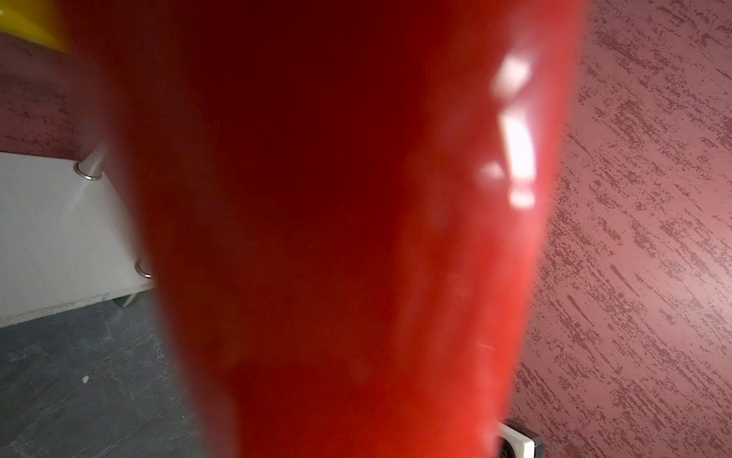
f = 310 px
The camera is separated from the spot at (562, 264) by 58.8 centimeters.
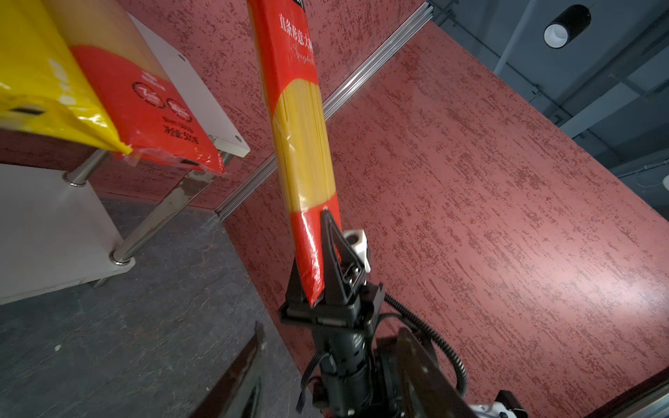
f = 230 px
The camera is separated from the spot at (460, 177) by 66.9 centimeters.
